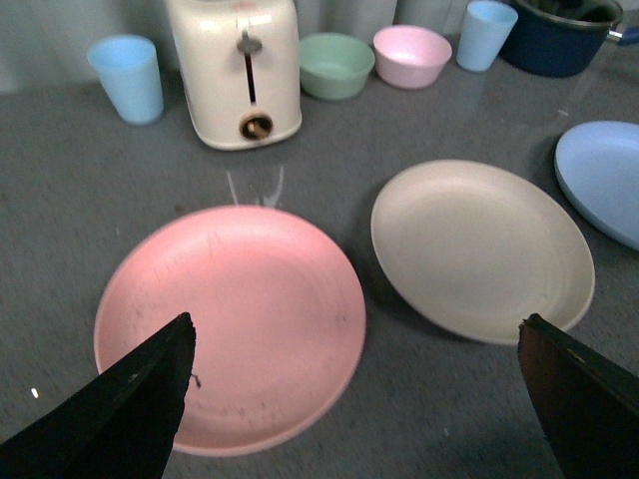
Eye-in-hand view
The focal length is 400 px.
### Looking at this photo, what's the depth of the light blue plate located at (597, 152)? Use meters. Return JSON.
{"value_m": 0.523}

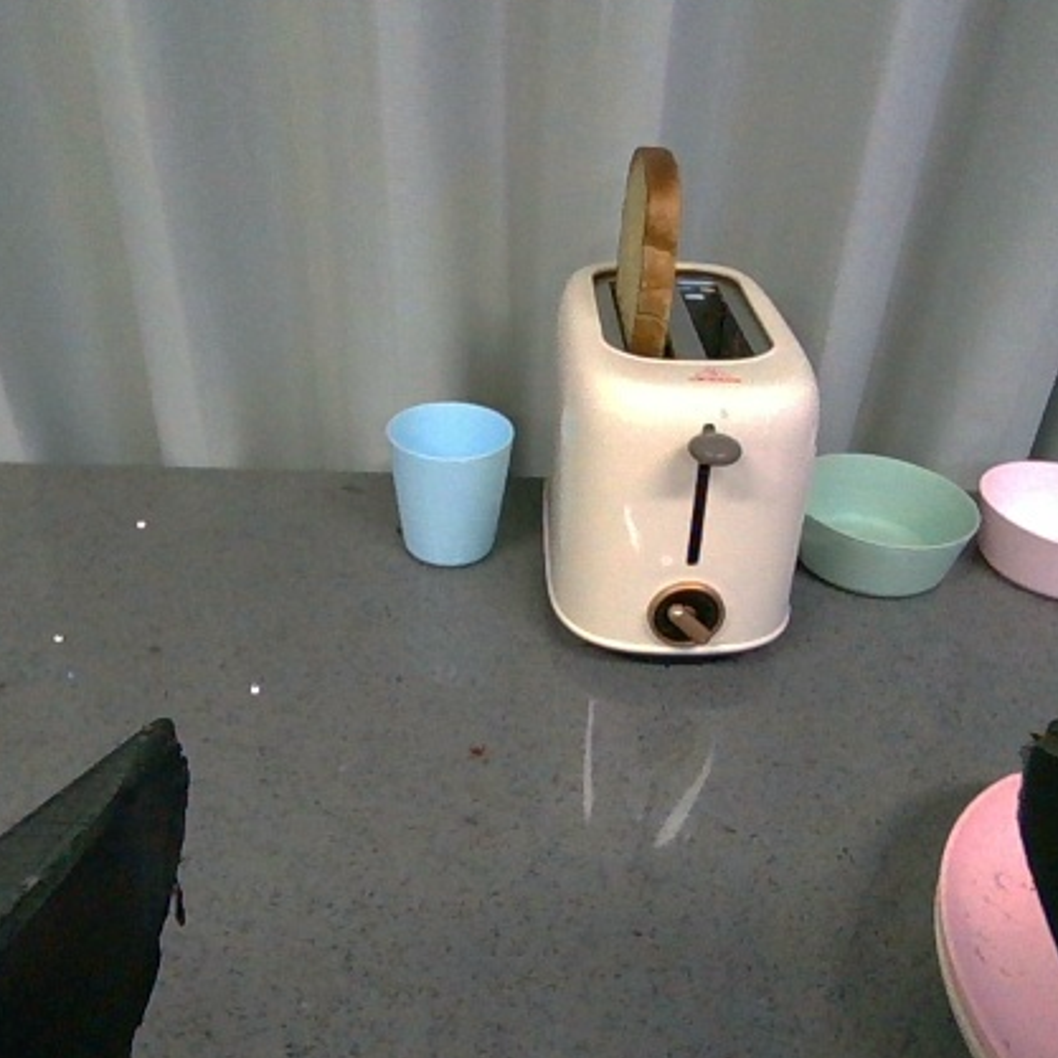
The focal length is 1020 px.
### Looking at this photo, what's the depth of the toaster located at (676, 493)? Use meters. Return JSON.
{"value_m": 0.491}

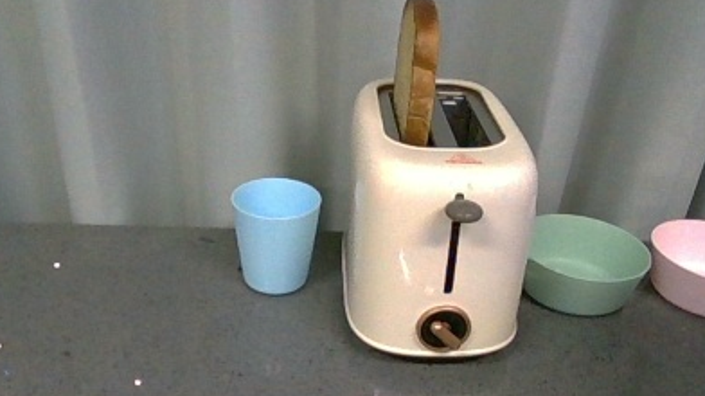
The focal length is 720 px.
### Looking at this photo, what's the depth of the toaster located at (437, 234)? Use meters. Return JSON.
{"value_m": 0.489}

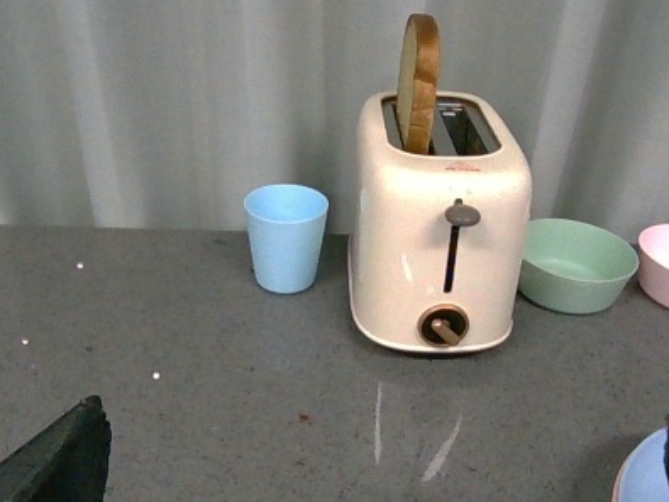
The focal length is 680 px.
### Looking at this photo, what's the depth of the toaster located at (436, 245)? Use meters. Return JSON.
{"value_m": 0.493}

